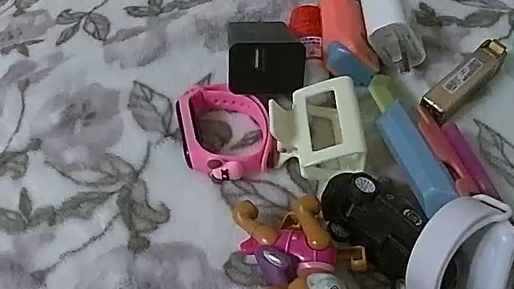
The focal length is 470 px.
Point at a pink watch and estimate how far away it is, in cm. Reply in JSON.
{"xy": [203, 96], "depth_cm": 27.5}
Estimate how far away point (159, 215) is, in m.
0.251
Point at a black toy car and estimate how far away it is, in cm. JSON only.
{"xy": [366, 211], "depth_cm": 21.7}
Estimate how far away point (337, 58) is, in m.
0.262
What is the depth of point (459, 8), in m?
0.317
